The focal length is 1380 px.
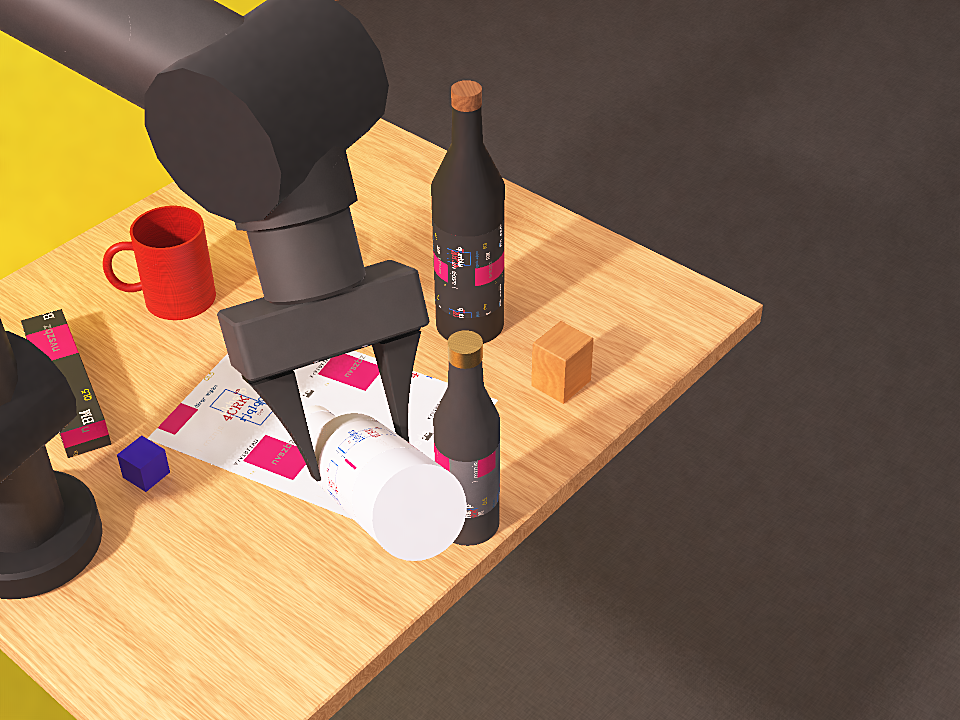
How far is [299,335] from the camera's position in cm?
86.5

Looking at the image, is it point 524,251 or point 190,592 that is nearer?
point 190,592

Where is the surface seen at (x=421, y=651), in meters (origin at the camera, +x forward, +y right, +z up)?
(2.270, -0.096, -0.480)

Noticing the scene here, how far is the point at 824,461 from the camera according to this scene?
2.581 m

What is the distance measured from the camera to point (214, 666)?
1203 mm

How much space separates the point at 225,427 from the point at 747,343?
5.339 ft

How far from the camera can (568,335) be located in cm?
142.9

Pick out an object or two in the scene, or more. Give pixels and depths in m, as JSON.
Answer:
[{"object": "mug", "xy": [169, 270], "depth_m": 1.499}, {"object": "bottle", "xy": [470, 438], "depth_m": 1.207}]

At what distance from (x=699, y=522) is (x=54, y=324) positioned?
1.345 meters

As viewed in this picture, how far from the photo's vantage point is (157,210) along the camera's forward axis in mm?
1534

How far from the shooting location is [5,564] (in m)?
1.244

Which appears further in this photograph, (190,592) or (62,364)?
(62,364)

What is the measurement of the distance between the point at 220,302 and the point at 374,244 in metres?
0.200

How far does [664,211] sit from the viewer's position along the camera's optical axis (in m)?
3.165

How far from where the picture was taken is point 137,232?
152.4 centimetres

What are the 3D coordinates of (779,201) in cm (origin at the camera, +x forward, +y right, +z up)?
(319.1, 69.4, 36.7)

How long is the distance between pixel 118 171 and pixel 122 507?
1.650 ft

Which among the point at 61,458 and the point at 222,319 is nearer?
the point at 222,319
